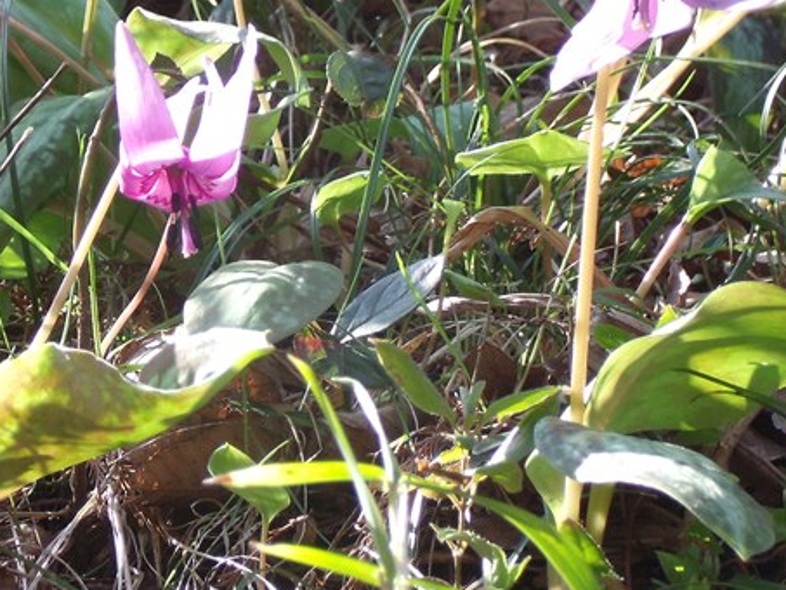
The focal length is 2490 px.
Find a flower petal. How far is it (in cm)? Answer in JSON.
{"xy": [141, 108], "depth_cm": 51.6}
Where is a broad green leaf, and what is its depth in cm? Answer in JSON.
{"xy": [762, 360], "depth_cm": 51.0}
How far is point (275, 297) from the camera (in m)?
0.513
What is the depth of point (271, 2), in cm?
78.1
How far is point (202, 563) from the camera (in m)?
0.570
